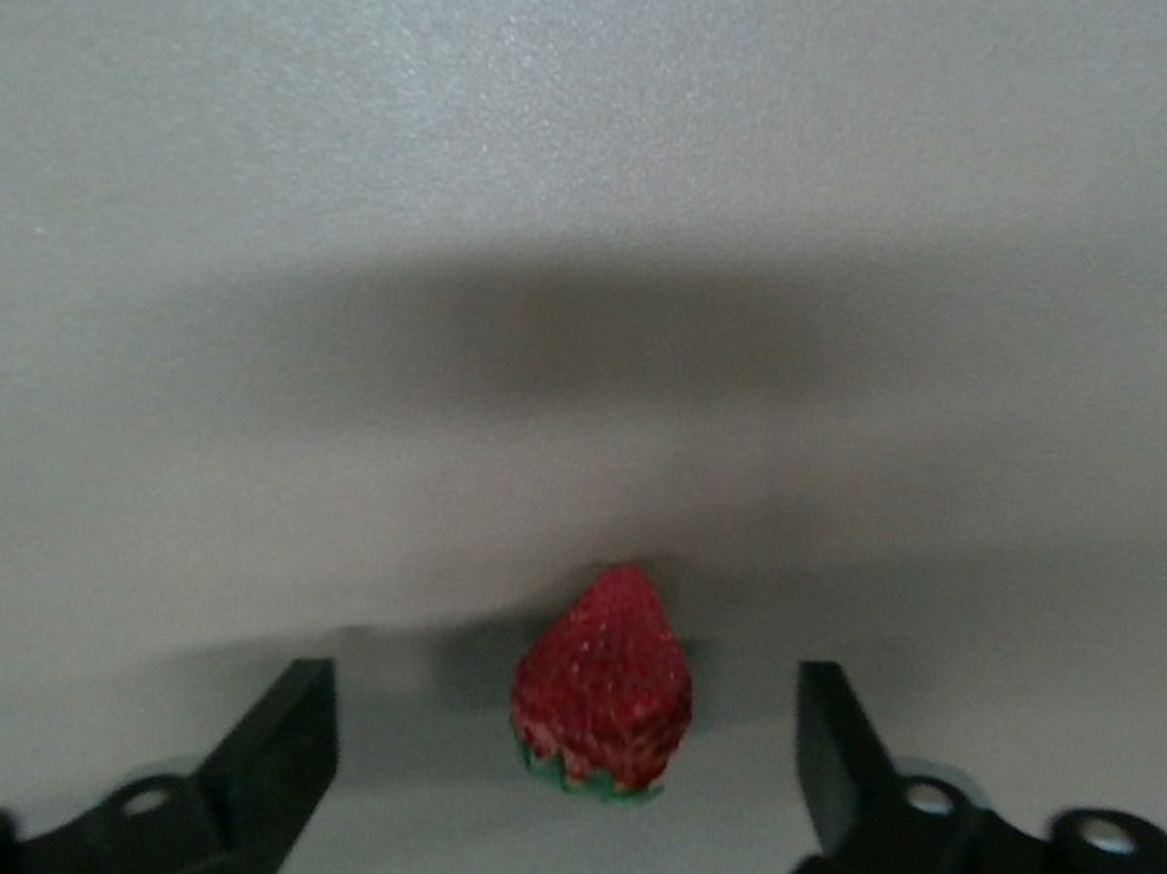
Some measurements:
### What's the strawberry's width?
0.033 m

